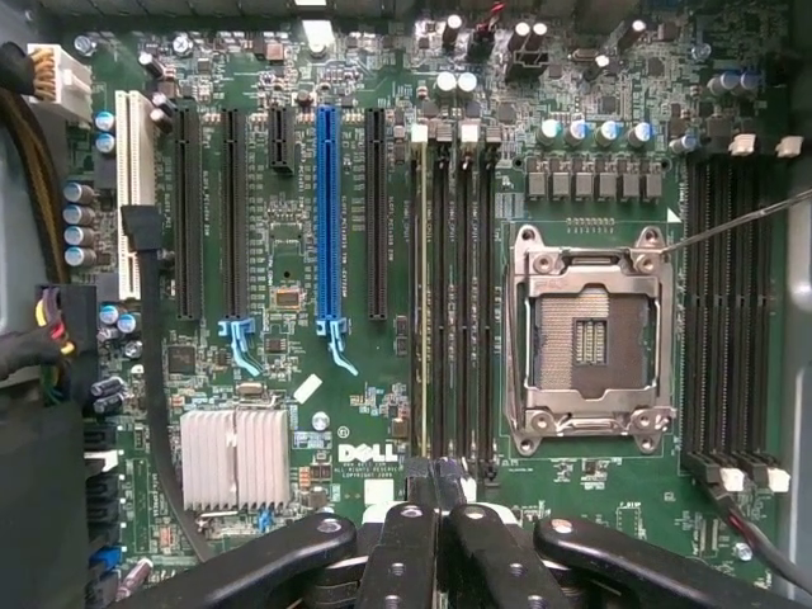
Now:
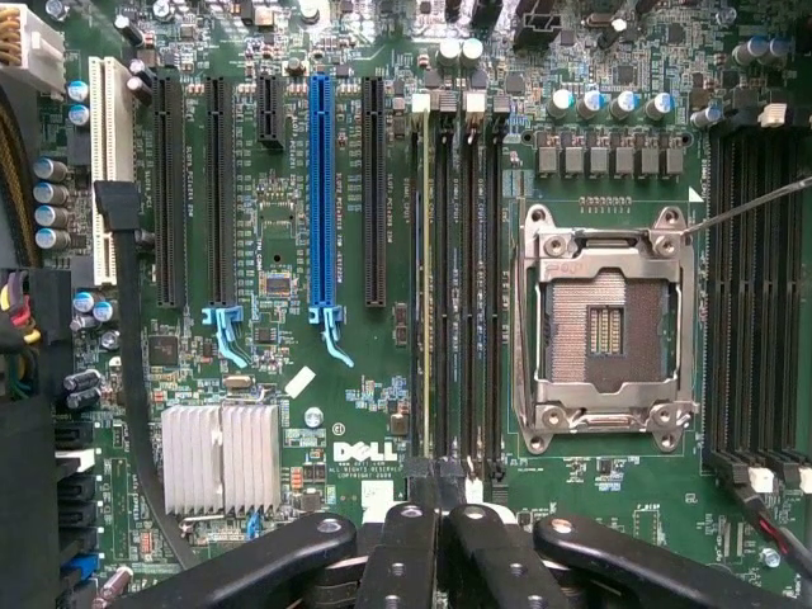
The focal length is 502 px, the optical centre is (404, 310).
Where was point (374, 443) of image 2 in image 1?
[376, 445]
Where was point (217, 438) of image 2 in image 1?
[231, 440]
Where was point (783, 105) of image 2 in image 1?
[752, 136]
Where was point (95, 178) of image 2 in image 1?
[121, 202]
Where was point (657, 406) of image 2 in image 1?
[638, 411]
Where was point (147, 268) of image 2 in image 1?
[166, 283]
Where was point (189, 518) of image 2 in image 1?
[205, 514]
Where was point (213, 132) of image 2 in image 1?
[228, 159]
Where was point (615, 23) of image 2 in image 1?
[599, 59]
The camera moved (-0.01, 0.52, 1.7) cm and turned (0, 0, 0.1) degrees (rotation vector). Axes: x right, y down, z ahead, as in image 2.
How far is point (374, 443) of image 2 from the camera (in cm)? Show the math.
In image 1: (376, 445)
Lens distortion: small
Without the rotation = (376, 445) rotated by (0, 0, -0.1) degrees = (376, 445)
Shift in x = 376 - 374 = 2 px, too small to triangulate
Depth ~ 20.7 cm
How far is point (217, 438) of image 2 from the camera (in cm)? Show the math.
In image 1: (231, 440)
Lens distortion: small
Without the rotation = (231, 440) rotated by (0, 0, -0.1) degrees = (231, 440)
Shift in x = 231 - 217 = 14 px
Pixels from centre = 231 - 404 = -173 px
Depth = (focal length * move right - pixels from centre * move ahead) / shift = (502 * (-0.01) - (-173) * 1.7) / 14 = (-5.02 - (-294.1)) / 14 = 289.08 / 14 = 20.6 cm
